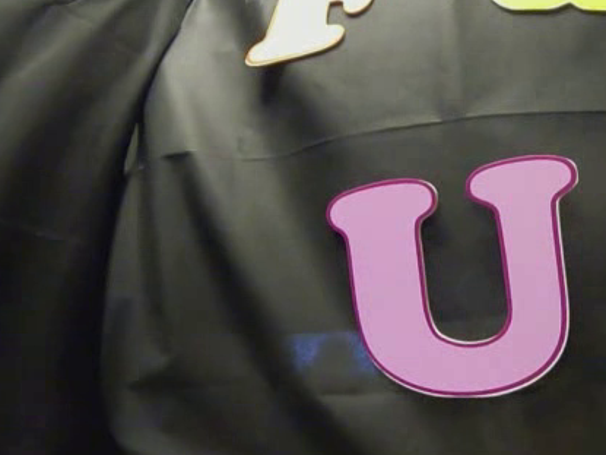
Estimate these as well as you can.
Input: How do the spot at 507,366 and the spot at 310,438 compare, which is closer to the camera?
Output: The spot at 507,366.
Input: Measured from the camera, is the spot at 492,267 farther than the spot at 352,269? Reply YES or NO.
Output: NO.
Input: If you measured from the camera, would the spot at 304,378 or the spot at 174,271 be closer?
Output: The spot at 304,378.
